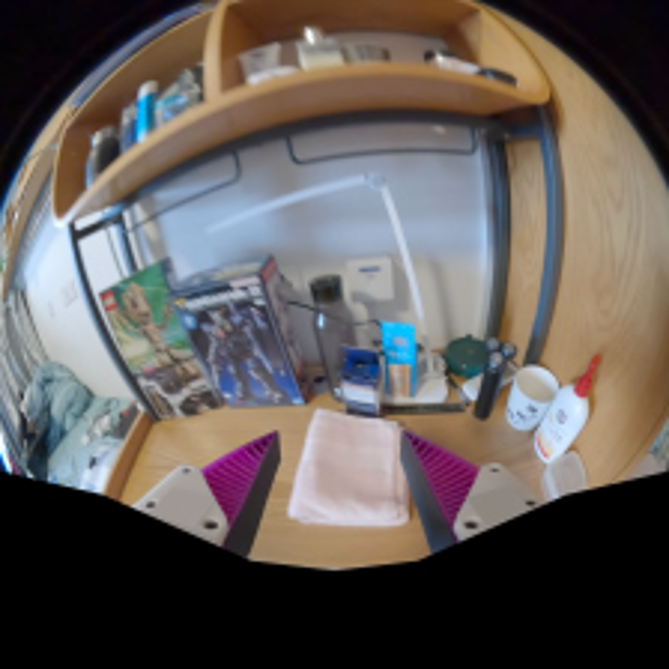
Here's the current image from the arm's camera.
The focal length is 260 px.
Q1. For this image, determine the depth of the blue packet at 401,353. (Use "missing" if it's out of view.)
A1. It's roughly 17.1 inches from the lens.

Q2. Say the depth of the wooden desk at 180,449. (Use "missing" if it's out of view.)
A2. It's 18.5 inches away.

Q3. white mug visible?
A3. yes

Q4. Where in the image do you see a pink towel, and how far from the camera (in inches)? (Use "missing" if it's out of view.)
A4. 350,467, 14.3 inches

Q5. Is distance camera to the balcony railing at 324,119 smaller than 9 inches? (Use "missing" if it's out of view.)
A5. missing

